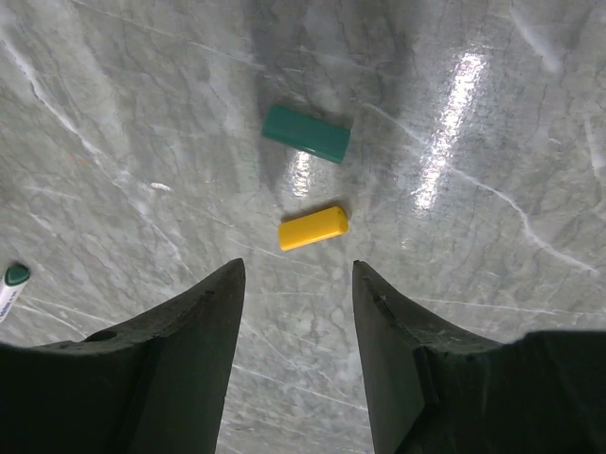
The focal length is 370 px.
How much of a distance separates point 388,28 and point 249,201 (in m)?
0.090

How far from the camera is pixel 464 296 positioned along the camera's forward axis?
0.190 meters

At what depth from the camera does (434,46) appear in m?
0.111

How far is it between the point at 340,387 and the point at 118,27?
26.9cm

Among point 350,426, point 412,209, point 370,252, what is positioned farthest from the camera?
point 350,426

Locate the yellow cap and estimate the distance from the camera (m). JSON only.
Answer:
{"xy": [314, 228], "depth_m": 0.160}

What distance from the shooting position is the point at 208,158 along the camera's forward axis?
0.153 meters

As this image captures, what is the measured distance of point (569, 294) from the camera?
0.178 meters

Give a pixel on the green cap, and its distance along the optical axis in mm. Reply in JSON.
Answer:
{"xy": [306, 134], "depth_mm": 129}

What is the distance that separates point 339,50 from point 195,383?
0.340ft

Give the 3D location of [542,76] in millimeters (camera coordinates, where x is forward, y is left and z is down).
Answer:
(113, -71, -46)

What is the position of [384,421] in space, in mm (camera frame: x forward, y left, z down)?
(84, -17, 45)

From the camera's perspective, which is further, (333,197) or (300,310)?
(300,310)

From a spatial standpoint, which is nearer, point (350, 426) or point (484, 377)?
point (484, 377)

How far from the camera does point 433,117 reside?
0.127 m

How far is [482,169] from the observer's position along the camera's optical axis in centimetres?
13.8

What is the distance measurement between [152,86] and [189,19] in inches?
1.18

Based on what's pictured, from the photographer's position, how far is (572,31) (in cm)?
10.3

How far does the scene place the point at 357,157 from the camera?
0.142 metres
